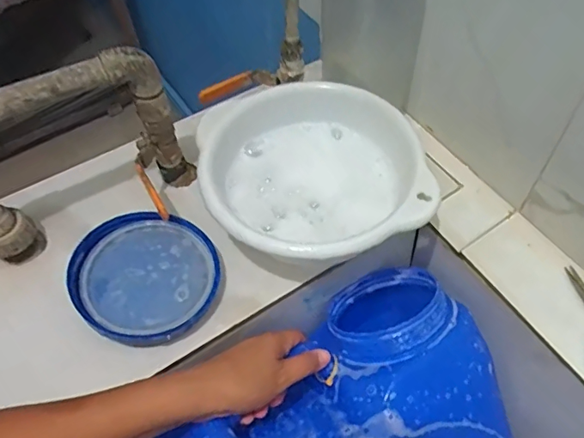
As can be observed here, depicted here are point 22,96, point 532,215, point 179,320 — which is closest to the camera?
point 22,96

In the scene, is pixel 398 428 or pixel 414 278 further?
pixel 414 278

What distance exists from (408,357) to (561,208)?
0.202 m

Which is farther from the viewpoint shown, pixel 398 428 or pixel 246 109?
pixel 246 109

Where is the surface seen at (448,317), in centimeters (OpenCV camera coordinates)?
(14.6, 9.1, 45.0)

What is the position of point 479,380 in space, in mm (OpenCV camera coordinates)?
(171, 148, 439)

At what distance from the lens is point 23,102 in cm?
40.2

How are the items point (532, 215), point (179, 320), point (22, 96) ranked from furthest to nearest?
point (532, 215), point (179, 320), point (22, 96)

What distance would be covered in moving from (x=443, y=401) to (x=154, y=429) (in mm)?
237

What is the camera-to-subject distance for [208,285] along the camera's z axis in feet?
1.495

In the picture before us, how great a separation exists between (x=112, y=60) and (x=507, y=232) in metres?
0.403

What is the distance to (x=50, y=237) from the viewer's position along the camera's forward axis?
517 mm

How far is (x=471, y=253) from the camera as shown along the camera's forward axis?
48.3 cm

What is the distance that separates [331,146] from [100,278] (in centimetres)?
26.1

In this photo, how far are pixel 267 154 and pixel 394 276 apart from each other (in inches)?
7.48

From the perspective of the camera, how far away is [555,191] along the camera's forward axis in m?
0.446

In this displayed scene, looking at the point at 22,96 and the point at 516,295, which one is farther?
the point at 516,295

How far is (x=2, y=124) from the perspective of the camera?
0.410m

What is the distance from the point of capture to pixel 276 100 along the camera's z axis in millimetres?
523

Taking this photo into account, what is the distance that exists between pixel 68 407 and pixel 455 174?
0.421 metres

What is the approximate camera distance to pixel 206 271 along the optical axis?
0.472m

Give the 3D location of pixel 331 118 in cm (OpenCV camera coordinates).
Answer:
(4.3, -11.1, 54.0)

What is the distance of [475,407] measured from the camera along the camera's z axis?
439 mm
